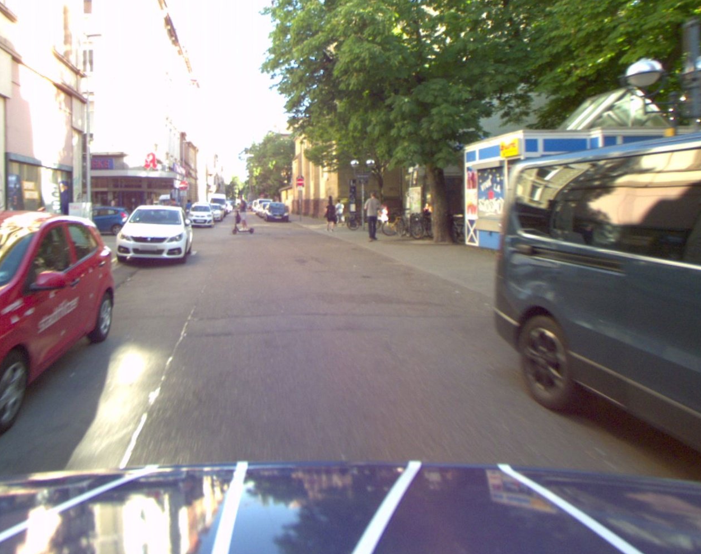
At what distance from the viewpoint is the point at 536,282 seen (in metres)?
4.40

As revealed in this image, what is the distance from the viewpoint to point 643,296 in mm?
3281

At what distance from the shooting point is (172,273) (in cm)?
1182

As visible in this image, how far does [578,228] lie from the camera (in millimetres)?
3925

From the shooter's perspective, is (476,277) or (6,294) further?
(476,277)

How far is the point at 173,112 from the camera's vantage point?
3743 centimetres

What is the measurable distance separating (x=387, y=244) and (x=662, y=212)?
1523cm

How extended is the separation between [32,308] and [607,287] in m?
4.01

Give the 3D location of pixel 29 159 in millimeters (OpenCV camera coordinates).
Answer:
(-8021, -2861, 11115)

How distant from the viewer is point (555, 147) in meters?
13.1

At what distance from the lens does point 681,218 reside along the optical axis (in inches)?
154

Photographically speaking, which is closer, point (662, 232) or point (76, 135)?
point (662, 232)

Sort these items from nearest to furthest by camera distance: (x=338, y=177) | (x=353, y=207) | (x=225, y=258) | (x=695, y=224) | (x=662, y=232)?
(x=662, y=232), (x=695, y=224), (x=225, y=258), (x=353, y=207), (x=338, y=177)

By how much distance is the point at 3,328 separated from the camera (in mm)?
3282

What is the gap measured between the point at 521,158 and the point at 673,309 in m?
10.7

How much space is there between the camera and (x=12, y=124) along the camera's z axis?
1004 cm

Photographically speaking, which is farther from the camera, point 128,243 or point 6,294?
point 128,243

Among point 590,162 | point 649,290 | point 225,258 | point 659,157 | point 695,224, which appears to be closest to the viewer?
point 649,290

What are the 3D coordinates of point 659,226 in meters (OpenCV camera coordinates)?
(1.73, -0.33, 3.42)

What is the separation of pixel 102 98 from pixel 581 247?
28411mm

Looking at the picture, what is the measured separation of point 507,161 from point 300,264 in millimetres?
5800

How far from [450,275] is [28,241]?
9.58 m

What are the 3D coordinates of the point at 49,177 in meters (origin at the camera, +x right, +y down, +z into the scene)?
(-8.49, -2.72, 12.69)
